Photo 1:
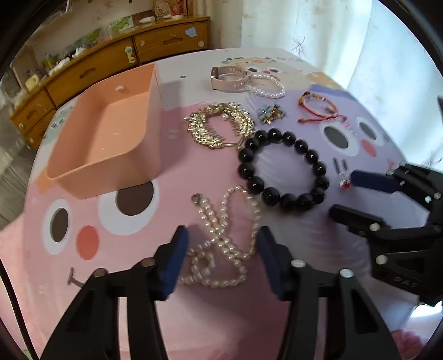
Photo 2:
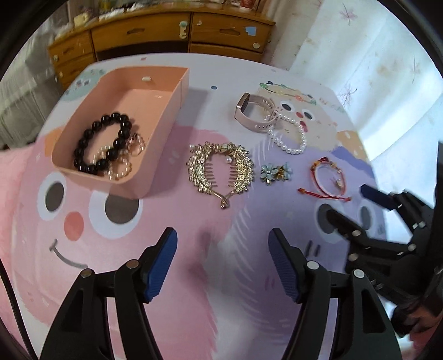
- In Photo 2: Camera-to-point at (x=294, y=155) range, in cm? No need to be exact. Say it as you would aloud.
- twenty-two centimetres
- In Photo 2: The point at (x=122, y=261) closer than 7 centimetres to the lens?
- nope
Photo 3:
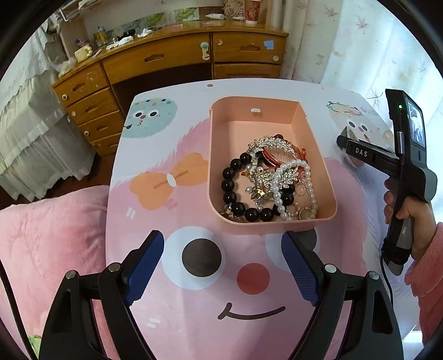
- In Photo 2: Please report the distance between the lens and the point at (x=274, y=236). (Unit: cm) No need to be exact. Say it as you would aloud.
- ten centimetres
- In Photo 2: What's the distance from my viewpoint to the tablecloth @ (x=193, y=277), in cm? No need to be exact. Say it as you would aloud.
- fourteen centimetres
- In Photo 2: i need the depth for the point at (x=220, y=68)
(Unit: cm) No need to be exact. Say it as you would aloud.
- twenty-seven centimetres
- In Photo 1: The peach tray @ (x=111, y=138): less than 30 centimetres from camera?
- yep
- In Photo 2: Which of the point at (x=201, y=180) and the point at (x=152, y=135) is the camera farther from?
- the point at (x=201, y=180)
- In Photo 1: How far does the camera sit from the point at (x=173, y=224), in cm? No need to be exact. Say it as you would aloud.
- thirteen centimetres
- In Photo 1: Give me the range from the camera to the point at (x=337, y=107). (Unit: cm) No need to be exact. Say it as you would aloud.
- twenty-two centimetres
